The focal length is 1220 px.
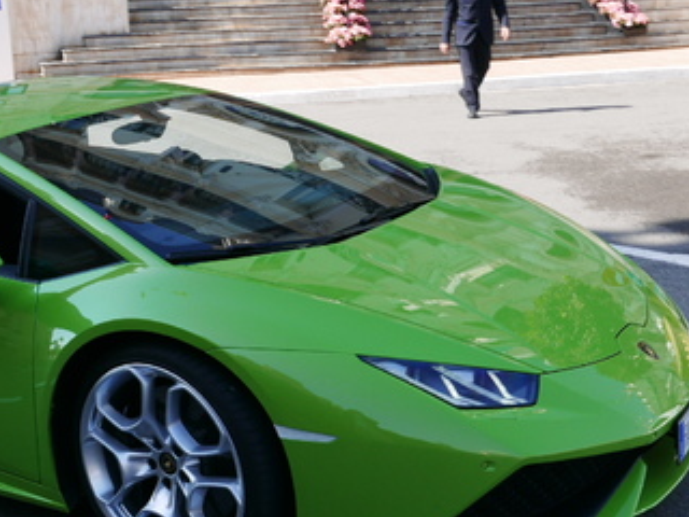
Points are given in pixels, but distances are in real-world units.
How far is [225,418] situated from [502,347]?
75 cm

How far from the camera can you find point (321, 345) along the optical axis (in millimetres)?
3154

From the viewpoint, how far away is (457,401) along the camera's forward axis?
3064 millimetres

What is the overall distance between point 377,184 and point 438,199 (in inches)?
8.7

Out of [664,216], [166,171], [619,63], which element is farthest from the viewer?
[619,63]

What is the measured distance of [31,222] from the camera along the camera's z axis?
11.8 ft

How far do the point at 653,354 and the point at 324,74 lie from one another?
14.7 meters

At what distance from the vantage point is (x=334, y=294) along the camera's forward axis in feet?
10.9

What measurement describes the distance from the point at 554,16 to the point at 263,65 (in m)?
5.12

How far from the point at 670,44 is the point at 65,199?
17.9m

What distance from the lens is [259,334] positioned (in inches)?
126

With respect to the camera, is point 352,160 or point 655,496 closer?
point 655,496

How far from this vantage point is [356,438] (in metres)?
3.05

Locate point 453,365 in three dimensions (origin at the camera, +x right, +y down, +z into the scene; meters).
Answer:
(0.27, 0.27, 3.13)

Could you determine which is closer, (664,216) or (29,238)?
(29,238)

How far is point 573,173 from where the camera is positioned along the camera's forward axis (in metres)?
10.0

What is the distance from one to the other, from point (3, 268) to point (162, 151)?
2.41 feet

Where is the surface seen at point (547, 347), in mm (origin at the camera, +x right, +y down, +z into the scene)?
(541, 240, 3308)

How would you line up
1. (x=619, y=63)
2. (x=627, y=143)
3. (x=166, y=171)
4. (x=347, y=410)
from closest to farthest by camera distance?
(x=347, y=410)
(x=166, y=171)
(x=627, y=143)
(x=619, y=63)

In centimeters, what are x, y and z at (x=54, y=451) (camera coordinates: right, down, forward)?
(-84, 56, 349)

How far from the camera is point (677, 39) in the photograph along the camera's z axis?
2030 cm

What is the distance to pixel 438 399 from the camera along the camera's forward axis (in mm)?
3054

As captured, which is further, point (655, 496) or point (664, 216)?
point (664, 216)
